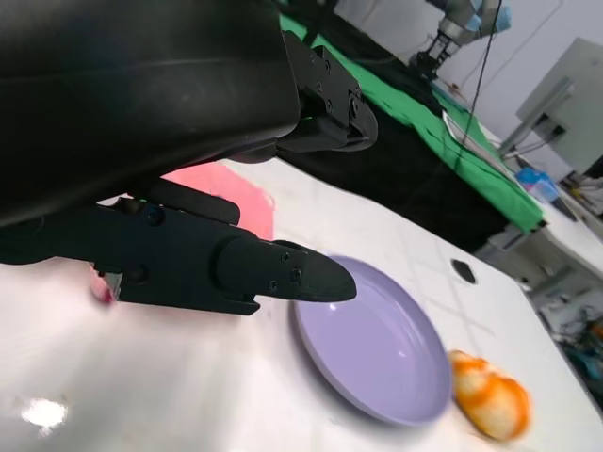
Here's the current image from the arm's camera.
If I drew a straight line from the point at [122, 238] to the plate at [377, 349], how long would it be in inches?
Straight line: 14.9 inches.

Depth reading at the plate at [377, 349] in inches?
Maybe 16.3 inches.

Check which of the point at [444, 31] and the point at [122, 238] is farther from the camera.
The point at [444, 31] is the farther one.

